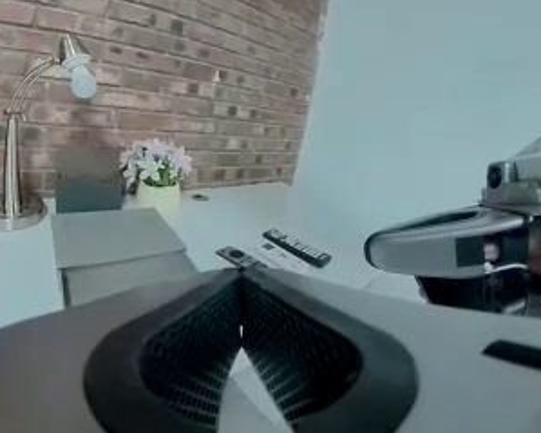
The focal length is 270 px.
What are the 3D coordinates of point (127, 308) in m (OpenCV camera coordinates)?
(-0.044, 0.031, 0.082)

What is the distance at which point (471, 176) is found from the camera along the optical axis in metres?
0.870

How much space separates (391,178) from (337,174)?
0.236 m

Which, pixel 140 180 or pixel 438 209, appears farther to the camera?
pixel 438 209

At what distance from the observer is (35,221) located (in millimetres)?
499

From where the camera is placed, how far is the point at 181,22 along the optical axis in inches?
24.67

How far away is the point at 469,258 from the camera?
0.160 meters

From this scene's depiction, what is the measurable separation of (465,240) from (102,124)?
2.555 ft

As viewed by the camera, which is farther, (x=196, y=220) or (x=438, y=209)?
(x=438, y=209)

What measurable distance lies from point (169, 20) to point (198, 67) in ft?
0.566

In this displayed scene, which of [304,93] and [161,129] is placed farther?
[304,93]

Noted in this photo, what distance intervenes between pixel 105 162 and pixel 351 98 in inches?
38.04

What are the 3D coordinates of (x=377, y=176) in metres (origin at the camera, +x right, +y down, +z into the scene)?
(0.434, -0.147, 1.083)

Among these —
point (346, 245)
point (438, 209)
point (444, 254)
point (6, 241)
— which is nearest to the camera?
point (444, 254)

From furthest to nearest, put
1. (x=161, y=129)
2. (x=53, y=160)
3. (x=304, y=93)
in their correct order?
(x=304, y=93) → (x=161, y=129) → (x=53, y=160)

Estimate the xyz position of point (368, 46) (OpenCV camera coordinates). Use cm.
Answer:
(42.8, -67.6, 96.0)

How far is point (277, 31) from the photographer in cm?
87.9

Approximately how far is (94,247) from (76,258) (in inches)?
1.78

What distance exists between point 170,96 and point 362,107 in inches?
30.24

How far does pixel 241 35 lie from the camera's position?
784 mm

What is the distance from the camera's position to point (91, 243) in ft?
1.480

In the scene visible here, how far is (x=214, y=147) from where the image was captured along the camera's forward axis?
923mm

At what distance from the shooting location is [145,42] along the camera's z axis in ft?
1.934
